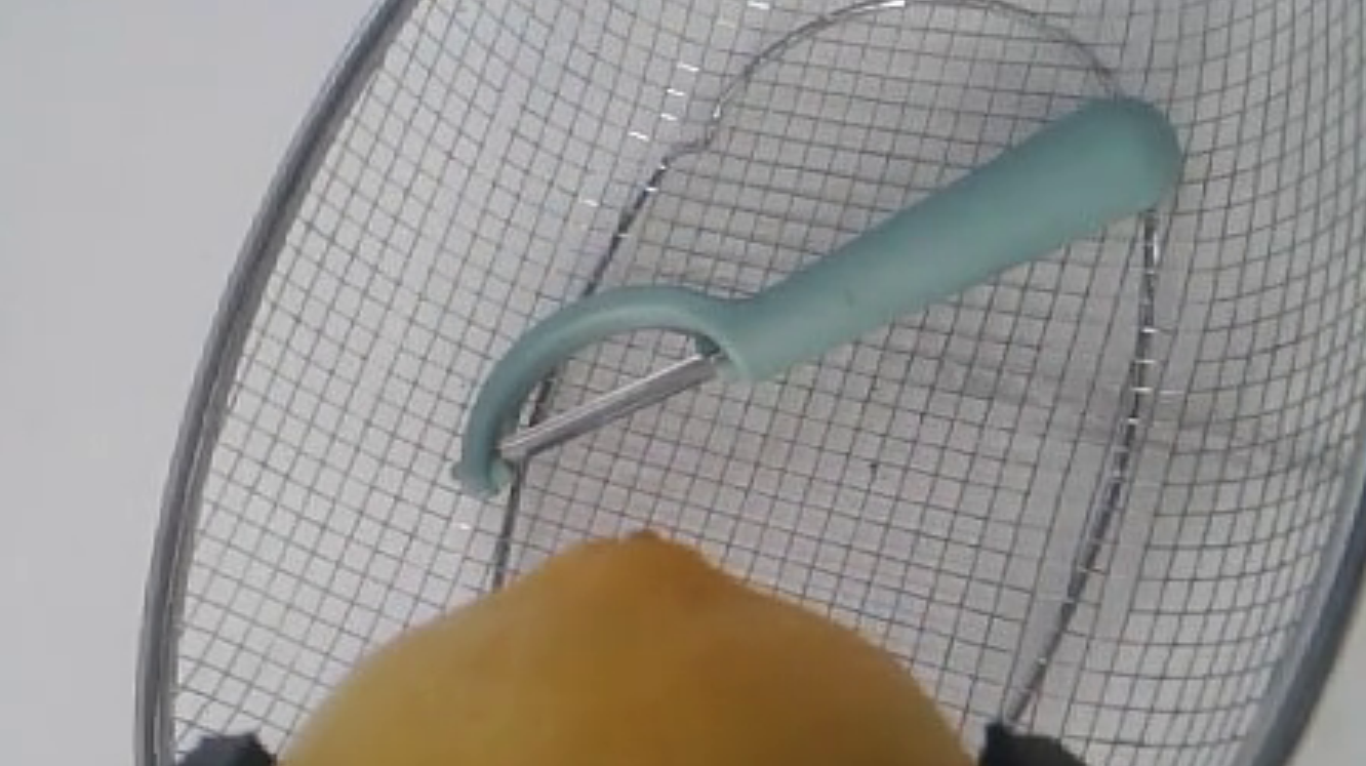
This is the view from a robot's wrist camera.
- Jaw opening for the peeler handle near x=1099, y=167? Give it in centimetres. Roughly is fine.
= 2
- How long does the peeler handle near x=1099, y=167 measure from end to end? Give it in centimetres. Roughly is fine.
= 10
